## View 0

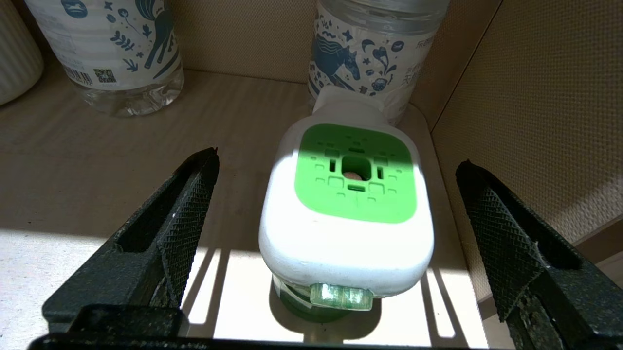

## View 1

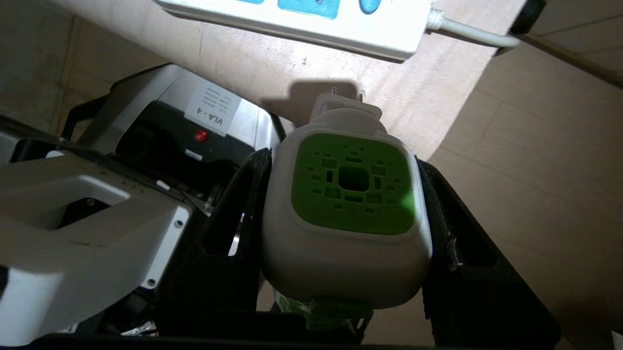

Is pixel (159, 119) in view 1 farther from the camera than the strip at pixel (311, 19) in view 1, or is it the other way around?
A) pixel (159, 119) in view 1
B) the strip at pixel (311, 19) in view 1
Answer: A
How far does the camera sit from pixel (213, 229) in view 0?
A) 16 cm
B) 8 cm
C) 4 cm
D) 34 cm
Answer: A
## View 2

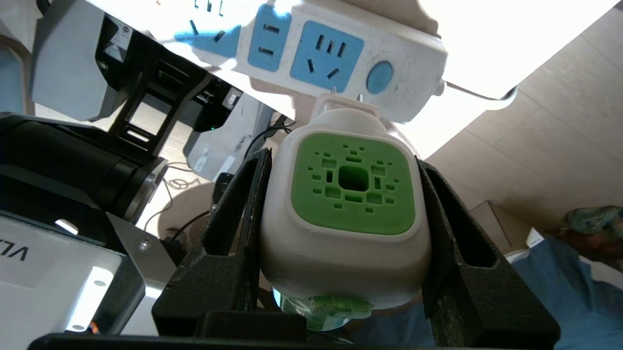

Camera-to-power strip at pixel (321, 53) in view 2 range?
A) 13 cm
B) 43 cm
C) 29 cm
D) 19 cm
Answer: D
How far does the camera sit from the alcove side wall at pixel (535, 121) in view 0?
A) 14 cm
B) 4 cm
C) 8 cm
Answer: A
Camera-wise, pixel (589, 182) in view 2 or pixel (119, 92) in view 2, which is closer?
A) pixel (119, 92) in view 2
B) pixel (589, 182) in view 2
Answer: A
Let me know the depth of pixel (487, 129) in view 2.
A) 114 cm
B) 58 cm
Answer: A
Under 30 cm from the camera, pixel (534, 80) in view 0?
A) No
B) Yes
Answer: B
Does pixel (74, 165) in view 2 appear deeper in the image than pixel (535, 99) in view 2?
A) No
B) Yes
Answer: A
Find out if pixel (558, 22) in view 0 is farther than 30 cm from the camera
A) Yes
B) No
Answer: B
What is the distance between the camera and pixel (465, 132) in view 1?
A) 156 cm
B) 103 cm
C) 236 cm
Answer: B
